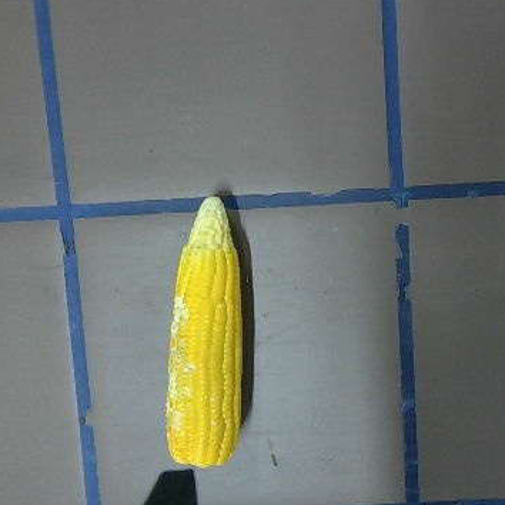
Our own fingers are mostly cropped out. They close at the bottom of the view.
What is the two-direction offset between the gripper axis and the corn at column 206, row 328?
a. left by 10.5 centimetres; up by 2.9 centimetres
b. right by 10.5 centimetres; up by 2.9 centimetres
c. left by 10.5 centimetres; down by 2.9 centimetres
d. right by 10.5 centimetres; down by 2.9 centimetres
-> c.
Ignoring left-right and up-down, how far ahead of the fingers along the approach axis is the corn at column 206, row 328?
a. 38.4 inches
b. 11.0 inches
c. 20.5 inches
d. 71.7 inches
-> b.
